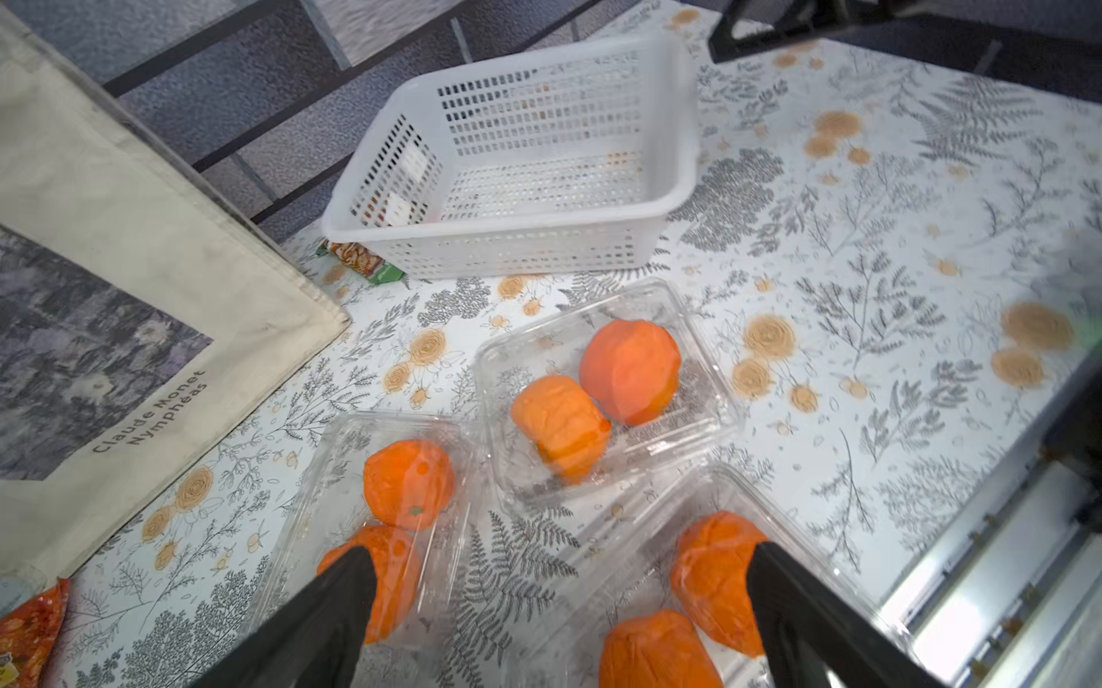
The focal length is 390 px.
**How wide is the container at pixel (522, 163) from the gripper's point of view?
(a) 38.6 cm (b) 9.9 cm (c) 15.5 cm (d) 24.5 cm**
(d) 24.5 cm

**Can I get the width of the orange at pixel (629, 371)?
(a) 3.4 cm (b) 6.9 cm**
(b) 6.9 cm

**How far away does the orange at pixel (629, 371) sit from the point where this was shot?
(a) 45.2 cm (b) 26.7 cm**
(b) 26.7 cm

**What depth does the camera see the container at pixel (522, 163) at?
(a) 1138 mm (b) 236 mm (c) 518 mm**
(c) 518 mm

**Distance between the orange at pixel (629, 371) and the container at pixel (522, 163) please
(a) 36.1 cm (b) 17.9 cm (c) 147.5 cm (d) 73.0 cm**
(a) 36.1 cm

